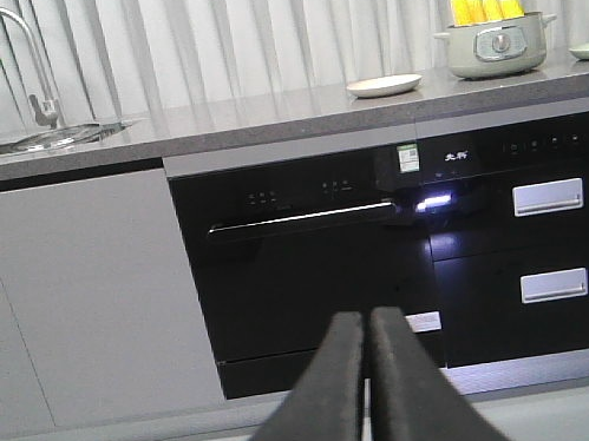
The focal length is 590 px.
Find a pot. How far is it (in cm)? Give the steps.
Location: (499, 47)
Opposite edges: (448, 56), (544, 38)
Apparent span = √((544 - 448)² + (56 - 38)²) = 98 px
Actual span ≈ 23.5 cm
Distance from the camera = focal length · actual span / apparent span = 590 · 23.5 / 98 = 141.5 cm
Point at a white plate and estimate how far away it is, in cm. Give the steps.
Location: (399, 83)
Opposite edges: (348, 91), (419, 81)
Apparent span = √((419 - 348)² + (91 - 81)²) = 72 px
Actual span ≈ 17.7 cm
Distance from the camera = focal length · actual span / apparent span = 590 · 17.7 / 72 = 145.0 cm
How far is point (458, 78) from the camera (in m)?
1.587
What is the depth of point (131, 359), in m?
1.515
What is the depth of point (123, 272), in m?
1.435
